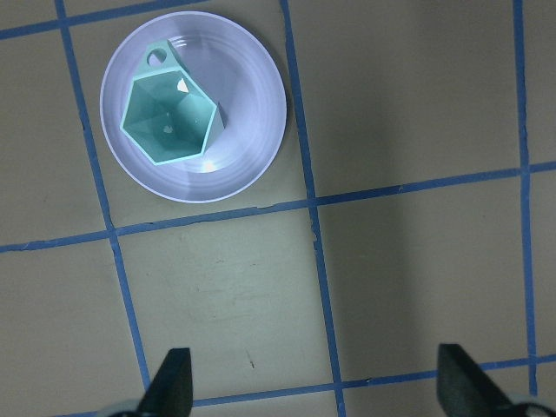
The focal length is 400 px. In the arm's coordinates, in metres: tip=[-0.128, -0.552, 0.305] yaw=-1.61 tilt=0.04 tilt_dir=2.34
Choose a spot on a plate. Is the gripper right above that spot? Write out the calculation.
Plate: at (224, 58)
Where the gripper would land: (300, 220)
Offset right in the picture ~ -0.079 m
Offset up in the picture ~ 0.181 m
Picture right, in the arm's axes = (cos(yaw), sin(yaw)) = (cos(-1.61), sin(-1.61)) = (-0.039, -0.999)
Picture up, in the arm's axes = (-sin(yaw), cos(yaw)) = (0.999, -0.039)
Move = offset right * picture right + offset up * picture up = -0.079 * (-0.039, -0.999) + 0.181 * (0.999, -0.039) = (0.184, 0.072) m
Target = tip + move = (-0.128, -0.552) + (0.184, 0.072) = (0.056, -0.480) m
Length of the move = sqrt(0.184**2 + 0.072**2) = 0.198 m
Lined up (within 0.02 m)? 0.198 >= 0.02, so no
